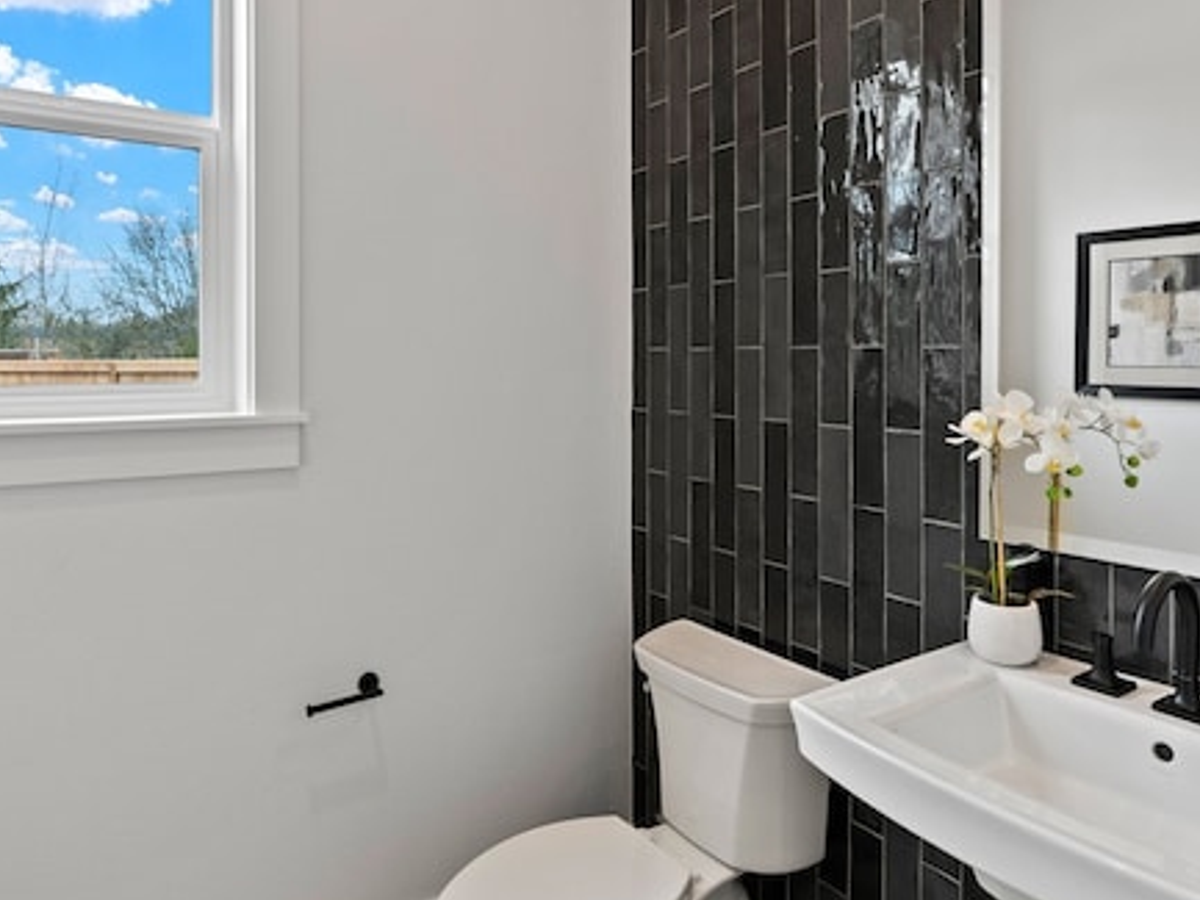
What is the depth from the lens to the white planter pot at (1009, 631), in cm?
127.0
